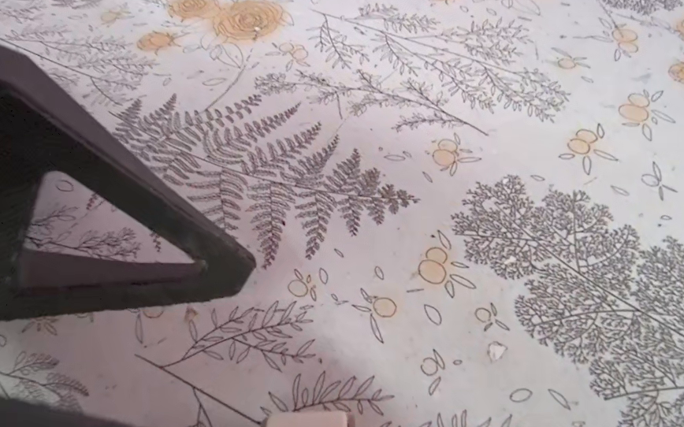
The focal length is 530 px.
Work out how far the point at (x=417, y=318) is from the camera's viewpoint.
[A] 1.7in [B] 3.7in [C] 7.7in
[C] 7.7in
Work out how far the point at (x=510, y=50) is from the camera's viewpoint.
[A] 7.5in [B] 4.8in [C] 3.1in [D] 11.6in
[D] 11.6in
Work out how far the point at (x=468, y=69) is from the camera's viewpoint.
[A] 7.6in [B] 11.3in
[B] 11.3in
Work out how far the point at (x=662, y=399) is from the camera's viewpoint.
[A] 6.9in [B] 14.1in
[A] 6.9in
